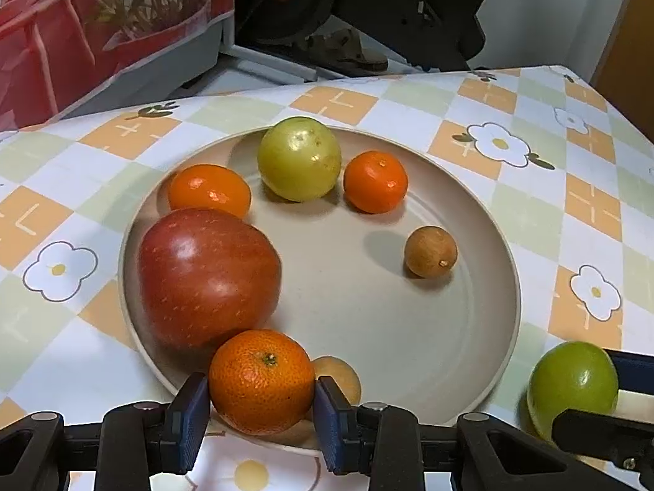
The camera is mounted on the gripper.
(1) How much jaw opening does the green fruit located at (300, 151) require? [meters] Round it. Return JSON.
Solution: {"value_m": 0.05}
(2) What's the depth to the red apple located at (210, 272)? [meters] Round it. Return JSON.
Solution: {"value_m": 0.17}
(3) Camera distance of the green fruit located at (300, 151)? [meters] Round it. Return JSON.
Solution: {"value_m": 0.24}
